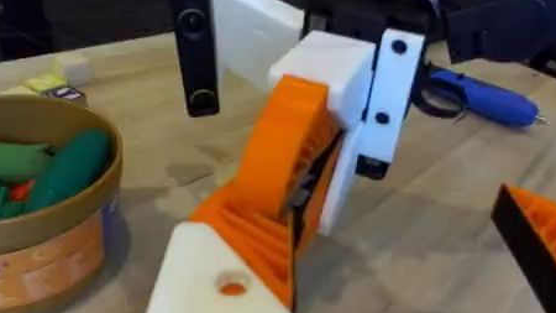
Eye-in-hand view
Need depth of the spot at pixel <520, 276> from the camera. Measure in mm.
396 millimeters.
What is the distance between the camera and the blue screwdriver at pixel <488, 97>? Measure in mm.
637 millimeters.
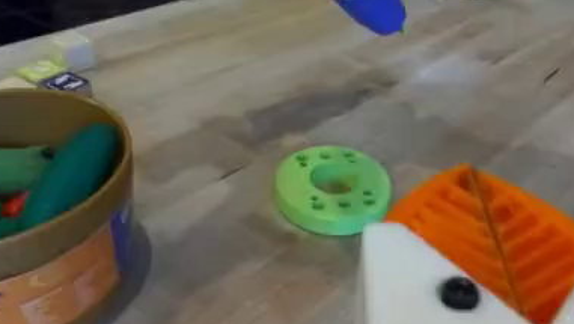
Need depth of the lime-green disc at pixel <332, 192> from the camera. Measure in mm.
423 millimeters.
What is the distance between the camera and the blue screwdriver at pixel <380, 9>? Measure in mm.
376 millimeters.
